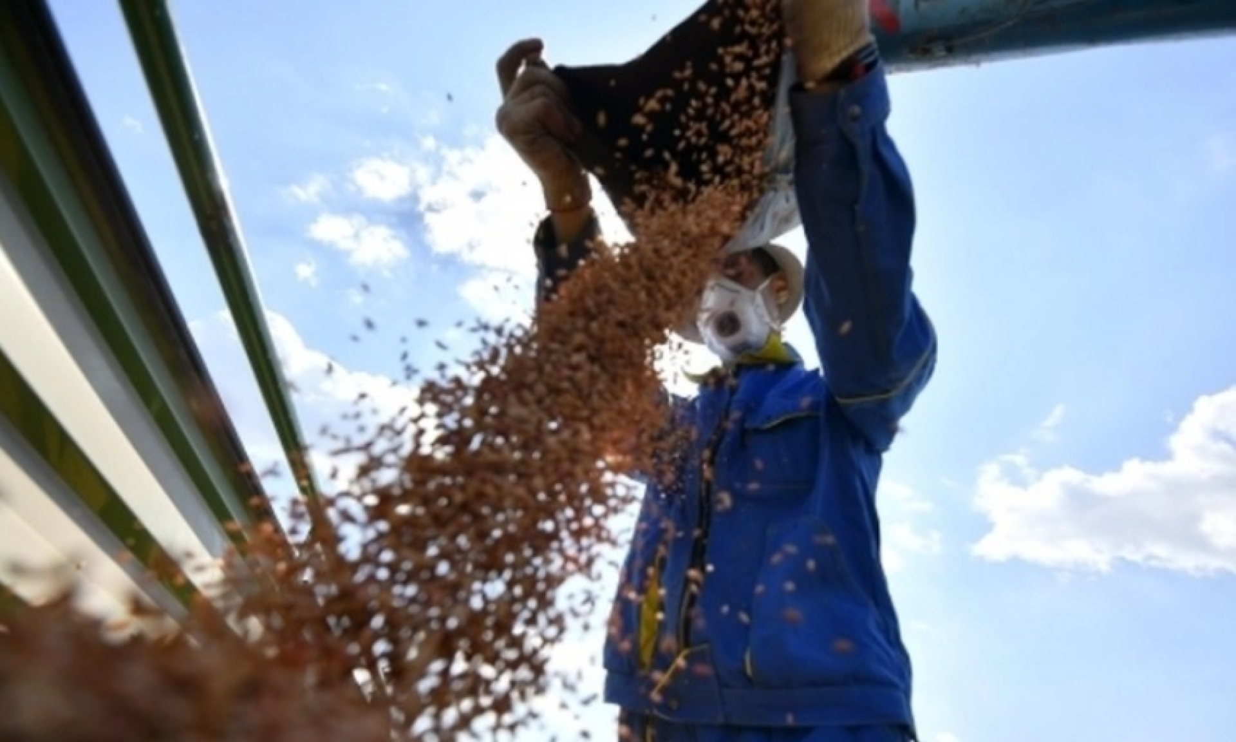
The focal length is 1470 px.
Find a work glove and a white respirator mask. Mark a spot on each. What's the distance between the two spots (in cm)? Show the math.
Work glove: pixel (541, 125), depth ≈ 191.7 cm
White respirator mask: pixel (736, 317), depth ≈ 209.3 cm
Gap across the image ≈ 36.2 cm
Depth gap = 209.3 − 191.7 = 17.6 cm
Straight-line distance = √(gap across the image² + depth gap²) = √(36.2² + 17.6²) = 40.3 cm
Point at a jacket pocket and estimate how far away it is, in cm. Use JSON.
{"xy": [814, 616], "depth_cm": 177.2}
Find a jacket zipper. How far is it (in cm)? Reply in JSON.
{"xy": [700, 528], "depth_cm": 192.3}
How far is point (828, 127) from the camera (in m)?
1.76
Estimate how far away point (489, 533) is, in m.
1.45
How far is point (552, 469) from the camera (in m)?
1.54
